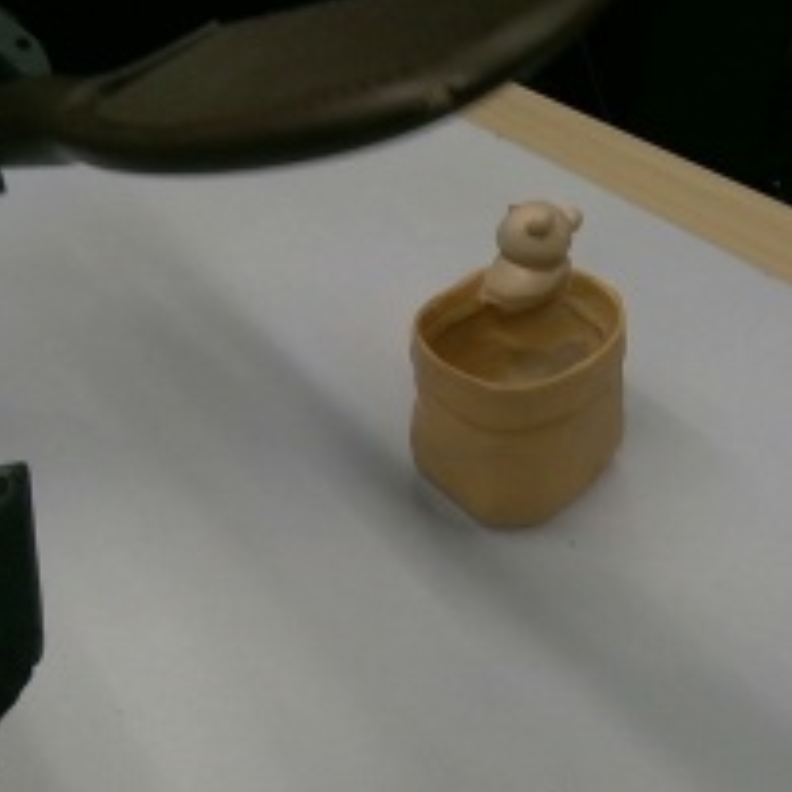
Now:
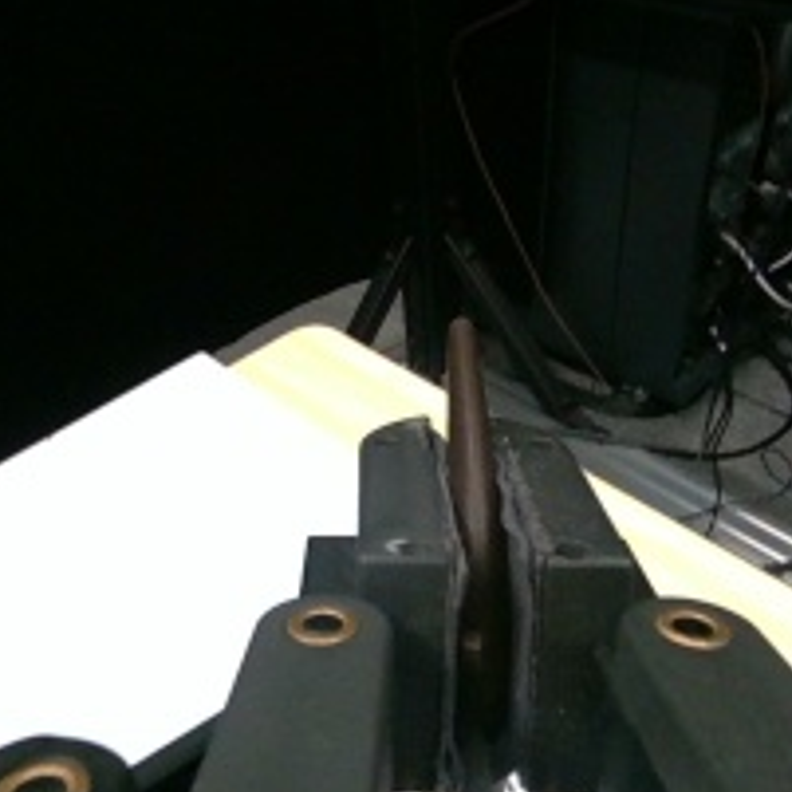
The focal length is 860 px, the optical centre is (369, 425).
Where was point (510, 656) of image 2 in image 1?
on the gripper
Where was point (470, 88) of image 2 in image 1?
out of view
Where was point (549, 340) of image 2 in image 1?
hidden
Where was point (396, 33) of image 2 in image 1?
out of view
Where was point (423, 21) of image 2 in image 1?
out of view
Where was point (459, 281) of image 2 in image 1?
hidden
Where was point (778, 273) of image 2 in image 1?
out of view
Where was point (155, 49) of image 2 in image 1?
out of view
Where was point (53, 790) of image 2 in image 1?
on the gripper
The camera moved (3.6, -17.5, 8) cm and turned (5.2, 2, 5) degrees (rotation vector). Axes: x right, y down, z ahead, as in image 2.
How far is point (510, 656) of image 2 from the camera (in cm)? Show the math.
Same point in image 1: it moves with the camera, so can't triangulate
Estimated depth ≈ 8.3 cm
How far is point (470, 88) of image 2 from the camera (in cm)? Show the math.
Same point in image 1: out of view, so can't triangulate
Estimated depth ≈ 134.7 cm
